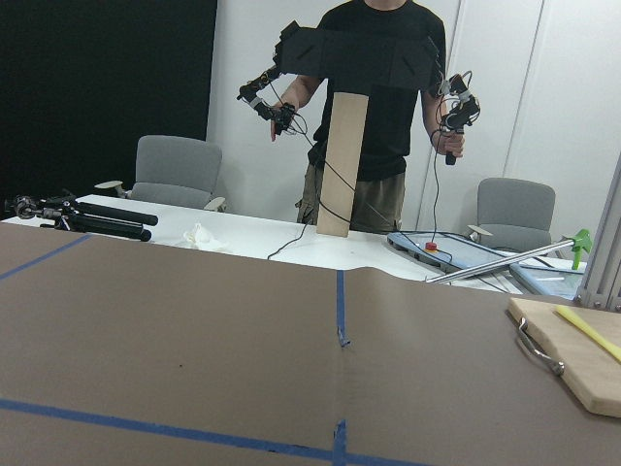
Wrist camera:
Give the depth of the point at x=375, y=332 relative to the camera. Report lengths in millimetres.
approx. 513 millimetres

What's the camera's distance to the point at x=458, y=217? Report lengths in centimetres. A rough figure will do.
approx. 260 centimetres

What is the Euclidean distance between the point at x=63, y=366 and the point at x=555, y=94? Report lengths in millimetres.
approx. 2679 millimetres

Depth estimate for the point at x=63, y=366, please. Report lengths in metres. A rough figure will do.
approx. 0.38 metres

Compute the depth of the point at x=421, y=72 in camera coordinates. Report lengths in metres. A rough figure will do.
approx. 1.18 metres

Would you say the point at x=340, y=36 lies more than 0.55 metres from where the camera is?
yes

